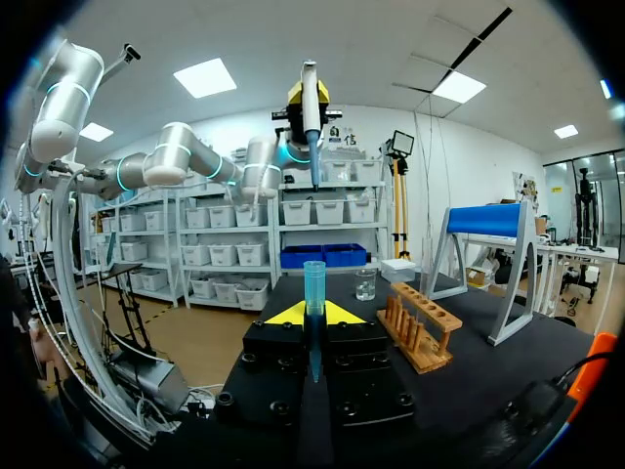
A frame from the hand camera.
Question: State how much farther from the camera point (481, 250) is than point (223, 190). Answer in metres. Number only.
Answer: 0.52

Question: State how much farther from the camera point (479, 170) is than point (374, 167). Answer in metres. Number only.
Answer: 0.61

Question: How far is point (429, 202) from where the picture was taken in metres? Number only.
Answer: 2.58

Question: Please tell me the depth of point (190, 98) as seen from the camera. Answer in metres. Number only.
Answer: 1.92

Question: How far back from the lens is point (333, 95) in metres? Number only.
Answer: 2.30

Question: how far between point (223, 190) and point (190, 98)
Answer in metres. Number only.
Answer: 1.44

